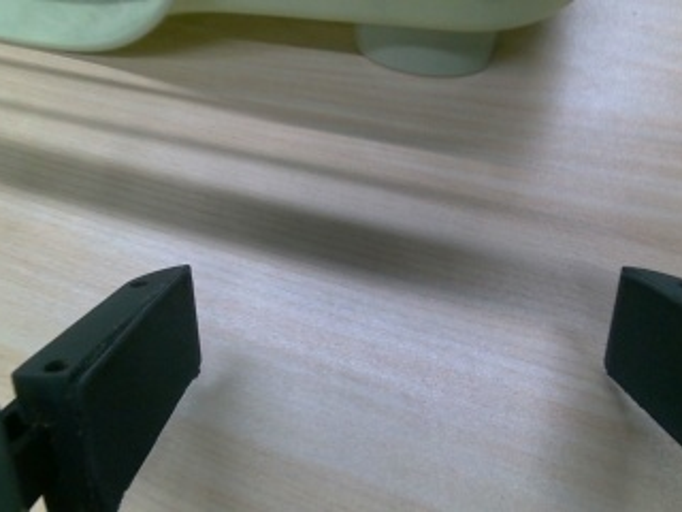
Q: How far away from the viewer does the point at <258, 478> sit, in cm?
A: About 9.5 cm
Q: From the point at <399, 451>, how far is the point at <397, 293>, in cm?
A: About 3.6 cm
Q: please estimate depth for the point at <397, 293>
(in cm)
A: About 11.3 cm
